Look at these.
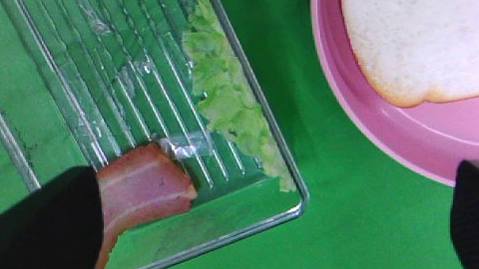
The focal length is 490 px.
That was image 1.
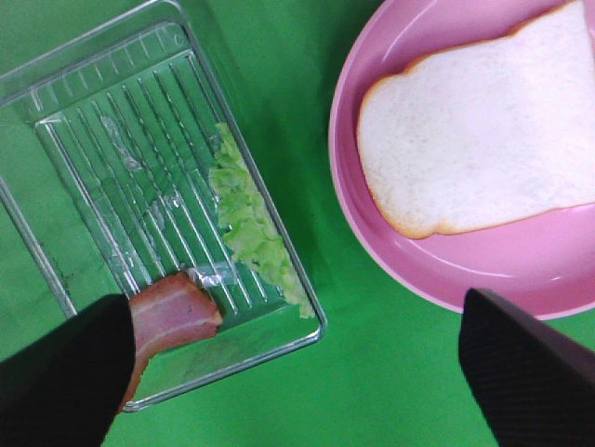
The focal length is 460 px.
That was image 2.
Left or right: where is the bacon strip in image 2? Left.
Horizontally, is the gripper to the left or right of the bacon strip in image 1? Right.
